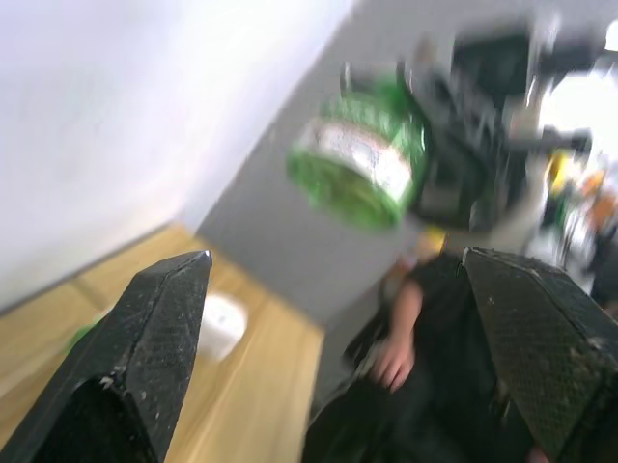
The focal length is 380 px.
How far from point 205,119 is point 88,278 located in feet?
0.673

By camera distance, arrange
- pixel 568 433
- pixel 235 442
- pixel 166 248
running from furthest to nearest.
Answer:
pixel 166 248, pixel 235 442, pixel 568 433

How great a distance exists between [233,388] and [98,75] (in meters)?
0.312

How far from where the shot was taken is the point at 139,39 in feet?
0.765

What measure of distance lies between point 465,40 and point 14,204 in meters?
0.279

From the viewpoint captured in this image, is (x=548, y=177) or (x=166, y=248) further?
(x=166, y=248)

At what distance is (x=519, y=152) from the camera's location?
0.569 ft

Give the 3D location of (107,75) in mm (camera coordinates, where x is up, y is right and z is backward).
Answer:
(93, -121, -230)

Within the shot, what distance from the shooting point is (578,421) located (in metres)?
0.061

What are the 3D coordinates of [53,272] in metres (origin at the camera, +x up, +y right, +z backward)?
(-0.039, -0.231, -0.343)

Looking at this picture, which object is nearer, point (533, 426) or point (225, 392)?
point (533, 426)

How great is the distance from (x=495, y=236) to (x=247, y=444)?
29.9 centimetres

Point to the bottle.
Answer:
[359, 159]

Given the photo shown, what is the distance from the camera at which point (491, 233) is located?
0.595ft

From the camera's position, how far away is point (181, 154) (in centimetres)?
42.5

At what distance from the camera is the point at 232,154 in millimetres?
630

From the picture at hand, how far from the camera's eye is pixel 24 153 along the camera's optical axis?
8.38 inches

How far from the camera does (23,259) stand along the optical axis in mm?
286
